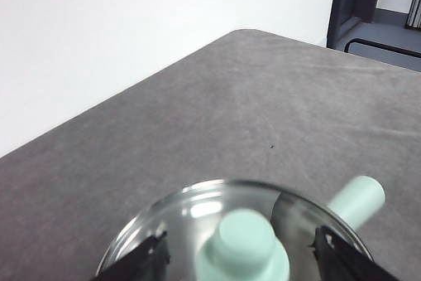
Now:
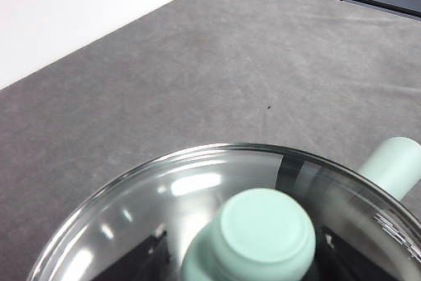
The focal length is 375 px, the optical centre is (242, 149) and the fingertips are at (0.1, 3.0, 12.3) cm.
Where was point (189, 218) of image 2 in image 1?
[204, 233]
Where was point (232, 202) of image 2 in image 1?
[226, 218]
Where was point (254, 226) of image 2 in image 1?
[239, 232]
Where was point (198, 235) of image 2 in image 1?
[206, 241]
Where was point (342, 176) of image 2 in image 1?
[313, 207]
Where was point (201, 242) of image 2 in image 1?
[207, 245]
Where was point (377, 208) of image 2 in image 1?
[336, 231]
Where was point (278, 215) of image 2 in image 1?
[254, 226]
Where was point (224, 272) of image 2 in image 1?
[220, 259]
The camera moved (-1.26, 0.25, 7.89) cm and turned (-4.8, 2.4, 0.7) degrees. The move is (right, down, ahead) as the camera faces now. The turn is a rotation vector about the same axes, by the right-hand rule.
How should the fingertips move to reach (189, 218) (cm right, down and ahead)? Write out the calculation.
In image 1: (204, 233)
Lens distortion: small
Corrected for the turn = (204, 233) rotated by (4.8, -2.4, -0.7) degrees = (190, 201)
Shift in y = 201 - 218 = -17 px
Pixels from centre = 201 - 149 = 52 px
Depth = (focal length × move down - pixels from centre × move ahead) / shift = (375 × 0.25 - 52 × 7.89) / (-17) = (93.75 - 410.28) / (-17) = -316.53 / (-17) = 18.6 cm
Right of the camera = (x - centre x) × depth / focal length = (189 - 242) × 18.6 / 375 = -2.6 cm
Down from the camera = (y - centre y) × depth / focal length = (218 - 149) × 18.6 / 375 = 3.4 cm
Offset = (right, down, depth) - fingertips = (-2.6, 3.4, 18.6) - (0.1, 3.0, 12.3) = (-2.7, 0.4, 6.3) cm
Between the fingers? no
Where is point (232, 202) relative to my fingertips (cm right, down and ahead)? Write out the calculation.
In image 1: (226, 218)
Lens distortion: small
Corrected for the turn = (226, 218) rotated by (4.8, -2.4, -0.7) degrees = (211, 186)
Shift in x = 211 - 232 = -21 px
Pixels from centre = 211 - 242 = -31 px
Depth = (focal length × move right - pixels from centre × move ahead) / shift = (375 × (-1.26) - (-31) × 7.89) / (-21) = (-472.5 - (-244.59)) / (-21) = -227.91 / (-21) = 10.9 cm
Right of the camera = (x - centre x) × depth / focal length = (232 - 242) × 10.9 / 375 = -0.3 cm
Down from the camera = (y - centre y) × depth / focal length = (202 - 149) × 10.9 / 375 = 1.5 cm
Offset = (right, down, depth) - fingertips = (-0.3, 1.5, 10.9) - (0.1, 3.0, 12.3) = (-0.4, -1.5, -1.4) cm
Between the fingers? no
